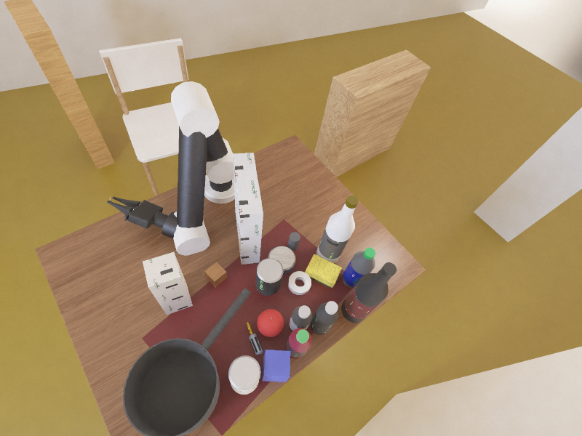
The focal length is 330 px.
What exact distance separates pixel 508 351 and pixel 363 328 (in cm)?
87.0

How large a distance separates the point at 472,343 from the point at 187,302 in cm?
177.5

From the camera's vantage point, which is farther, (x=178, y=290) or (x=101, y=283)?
(x=101, y=283)

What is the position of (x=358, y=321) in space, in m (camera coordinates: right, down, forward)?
(0.195, 0.301, 0.967)

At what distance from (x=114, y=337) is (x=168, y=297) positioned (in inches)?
7.92

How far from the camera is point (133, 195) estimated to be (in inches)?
88.08

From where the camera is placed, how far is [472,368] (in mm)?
1872

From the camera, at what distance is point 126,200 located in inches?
40.28

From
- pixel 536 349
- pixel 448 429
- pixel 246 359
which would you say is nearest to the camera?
pixel 246 359

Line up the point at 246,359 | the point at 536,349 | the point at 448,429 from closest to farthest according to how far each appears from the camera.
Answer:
the point at 246,359, the point at 448,429, the point at 536,349

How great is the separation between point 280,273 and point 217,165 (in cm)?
37.2

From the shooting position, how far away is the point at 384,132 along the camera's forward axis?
246.2 cm

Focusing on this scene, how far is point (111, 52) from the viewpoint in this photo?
1.699m

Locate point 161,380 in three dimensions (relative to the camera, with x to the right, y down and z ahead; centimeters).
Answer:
(-32.4, 40.8, 83.5)

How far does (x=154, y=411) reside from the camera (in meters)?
0.797

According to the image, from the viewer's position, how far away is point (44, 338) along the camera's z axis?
170.9 cm

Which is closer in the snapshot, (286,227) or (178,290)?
(178,290)

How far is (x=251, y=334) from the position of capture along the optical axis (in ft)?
2.982

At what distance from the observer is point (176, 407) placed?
31.78 inches

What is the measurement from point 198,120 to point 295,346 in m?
0.612

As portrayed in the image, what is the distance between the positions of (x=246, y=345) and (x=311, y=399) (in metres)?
1.006

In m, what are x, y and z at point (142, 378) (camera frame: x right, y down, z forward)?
(-0.365, 0.393, 0.816)
